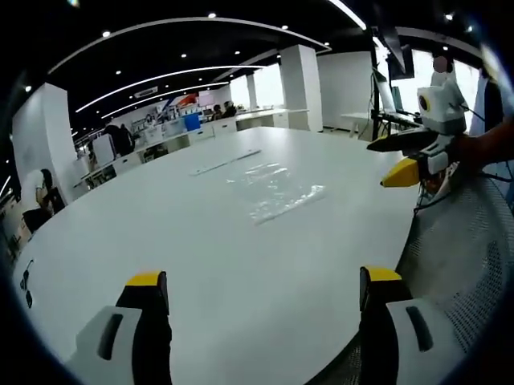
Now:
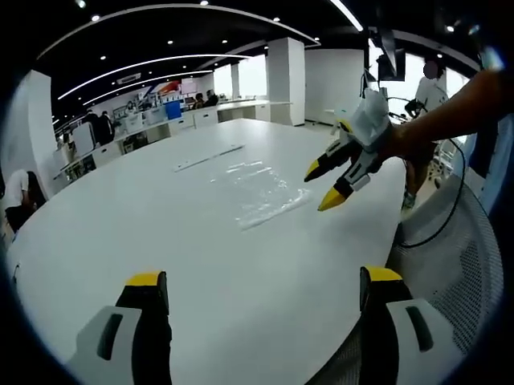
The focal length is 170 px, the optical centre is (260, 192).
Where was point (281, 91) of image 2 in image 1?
[297, 99]
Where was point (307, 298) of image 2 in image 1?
[318, 291]
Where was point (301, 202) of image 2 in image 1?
[315, 197]
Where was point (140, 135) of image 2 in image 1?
[160, 147]
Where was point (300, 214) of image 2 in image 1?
[314, 209]
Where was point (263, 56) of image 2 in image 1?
[276, 65]
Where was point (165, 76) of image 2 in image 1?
[182, 89]
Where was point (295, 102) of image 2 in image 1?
[311, 109]
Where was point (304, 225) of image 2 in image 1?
[318, 220]
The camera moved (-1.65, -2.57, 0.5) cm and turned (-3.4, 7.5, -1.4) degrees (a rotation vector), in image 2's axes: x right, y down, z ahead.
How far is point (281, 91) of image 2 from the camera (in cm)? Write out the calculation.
Match in image 1: (297, 99)
Lens distortion: too large to triangulate
Depth by eye ≈ 383.5 cm
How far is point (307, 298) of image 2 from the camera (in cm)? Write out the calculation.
Match in image 1: (318, 291)
Lens distortion: too large to triangulate
Depth by eye ≈ 17.6 cm
